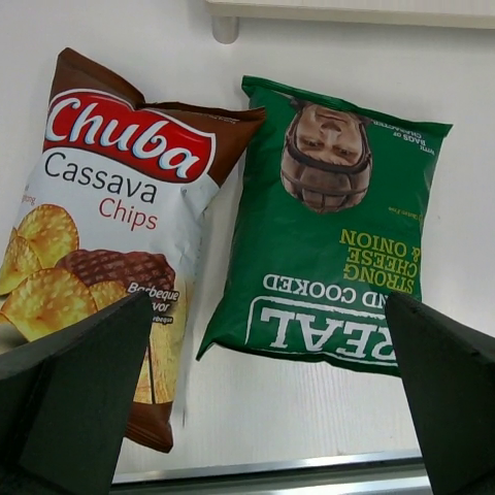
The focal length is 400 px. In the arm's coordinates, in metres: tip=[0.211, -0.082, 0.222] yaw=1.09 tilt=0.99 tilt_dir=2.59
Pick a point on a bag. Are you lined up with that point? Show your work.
Bag: at (338, 175)
Where the gripper would land if lowered straight down: (251, 301)
Gap right in the picture ≈ 0.068 m
Gap up in the picture ≈ 0.100 m
Picture right, in the arm's axes = (cos(yaw), sin(yaw)) = (cos(1.09), sin(1.09)) = (0.462, 0.887)
Picture up, in the arm's axes = (-sin(yaw), cos(yaw)) = (-0.887, 0.462)
Move = gap right × picture right + gap up × picture up = 0.068 × (0.462, 0.887) + 0.100 × (-0.887, 0.462) = (-0.057, 0.107) m
New position = tip + move = (0.211, -0.082) + (-0.057, 0.107) = (0.154, 0.025) m
Length of the move = √((-0.057)² + 0.107²) = 0.121 m
Lined up (within 0.02 m)? 0.121 ≥ 0.02, so no
